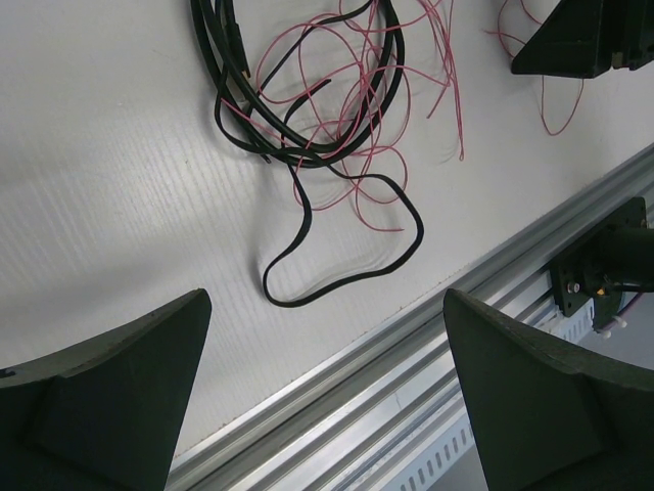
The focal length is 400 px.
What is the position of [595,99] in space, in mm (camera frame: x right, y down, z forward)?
(287, -164, 428)

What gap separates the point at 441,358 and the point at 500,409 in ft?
0.831

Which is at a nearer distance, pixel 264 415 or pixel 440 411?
pixel 264 415

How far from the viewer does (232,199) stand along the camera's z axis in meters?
0.233

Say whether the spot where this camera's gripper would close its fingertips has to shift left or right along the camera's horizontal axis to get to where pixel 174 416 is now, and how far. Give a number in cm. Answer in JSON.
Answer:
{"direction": "left", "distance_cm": 4.4}

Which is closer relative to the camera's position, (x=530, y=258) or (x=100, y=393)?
(x=100, y=393)

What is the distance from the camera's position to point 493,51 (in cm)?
33.6

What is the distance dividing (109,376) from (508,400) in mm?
91

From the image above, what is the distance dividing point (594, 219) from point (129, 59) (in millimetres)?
477

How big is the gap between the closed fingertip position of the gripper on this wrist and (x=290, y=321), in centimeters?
11.9

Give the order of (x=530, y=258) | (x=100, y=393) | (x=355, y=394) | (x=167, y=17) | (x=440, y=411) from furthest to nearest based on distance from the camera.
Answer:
1. (x=530, y=258)
2. (x=440, y=411)
3. (x=355, y=394)
4. (x=167, y=17)
5. (x=100, y=393)

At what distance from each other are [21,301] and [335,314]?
0.177m

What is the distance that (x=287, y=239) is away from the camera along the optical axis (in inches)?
10.03

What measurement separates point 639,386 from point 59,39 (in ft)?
0.794

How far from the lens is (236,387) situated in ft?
0.812

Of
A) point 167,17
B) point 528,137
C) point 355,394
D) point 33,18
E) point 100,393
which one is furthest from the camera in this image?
point 528,137

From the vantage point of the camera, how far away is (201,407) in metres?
0.237

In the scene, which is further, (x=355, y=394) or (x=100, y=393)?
(x=355, y=394)

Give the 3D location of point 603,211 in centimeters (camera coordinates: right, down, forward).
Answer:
(31.8, -4.7, 45.9)

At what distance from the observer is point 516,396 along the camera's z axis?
92mm

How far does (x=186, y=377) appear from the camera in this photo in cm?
12.6

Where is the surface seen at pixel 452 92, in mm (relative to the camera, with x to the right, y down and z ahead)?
(98, -126, 316)

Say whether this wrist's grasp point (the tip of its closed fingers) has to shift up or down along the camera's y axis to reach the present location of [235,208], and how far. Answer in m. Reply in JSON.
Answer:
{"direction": "up", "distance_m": 0.043}

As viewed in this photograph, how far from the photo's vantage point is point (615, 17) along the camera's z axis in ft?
0.898

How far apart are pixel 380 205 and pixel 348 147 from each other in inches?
2.04

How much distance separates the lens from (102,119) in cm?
19.5

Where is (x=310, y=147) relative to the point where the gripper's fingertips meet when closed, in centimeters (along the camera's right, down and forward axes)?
(-0.9, -7.8, 8.7)
